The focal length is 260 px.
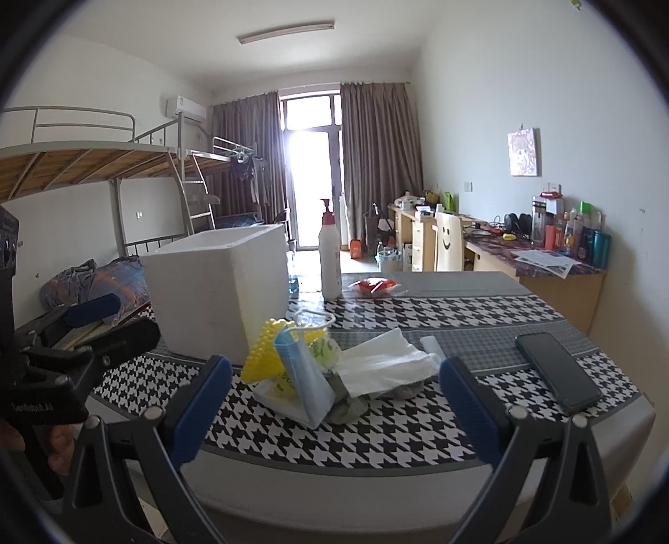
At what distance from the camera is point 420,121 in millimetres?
3069

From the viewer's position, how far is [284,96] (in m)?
3.203

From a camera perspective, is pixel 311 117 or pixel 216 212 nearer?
pixel 311 117

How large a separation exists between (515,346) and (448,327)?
0.389 ft

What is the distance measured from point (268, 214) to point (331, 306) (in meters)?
3.619

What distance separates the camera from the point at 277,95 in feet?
10.284

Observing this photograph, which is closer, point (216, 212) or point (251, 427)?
point (251, 427)

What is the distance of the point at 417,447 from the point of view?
18.9 centimetres

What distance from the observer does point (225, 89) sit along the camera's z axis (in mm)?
3095

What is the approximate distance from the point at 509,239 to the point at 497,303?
2.645ft

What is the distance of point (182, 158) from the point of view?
167.4 centimetres

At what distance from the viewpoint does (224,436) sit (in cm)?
20.7

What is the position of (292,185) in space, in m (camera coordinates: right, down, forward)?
(-0.665, -1.567, 3.783)

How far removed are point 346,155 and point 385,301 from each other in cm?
354.3

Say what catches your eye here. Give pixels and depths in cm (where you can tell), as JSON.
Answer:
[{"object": "white tissue", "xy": [389, 362], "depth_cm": 27.8}, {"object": "blue face mask", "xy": [302, 377], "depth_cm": 19.1}, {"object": "red packet", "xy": [374, 287], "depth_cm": 50.9}, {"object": "white foam box", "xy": [217, 289], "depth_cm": 27.8}, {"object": "yellow foam net", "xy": [263, 352]}, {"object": "white pump bottle", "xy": [329, 251], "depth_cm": 48.0}]

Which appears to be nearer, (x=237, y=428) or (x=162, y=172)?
(x=237, y=428)

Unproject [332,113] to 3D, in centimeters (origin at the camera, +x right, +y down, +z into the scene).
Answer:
(-4.2, -269.0, 335.8)

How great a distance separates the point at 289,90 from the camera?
10.324ft
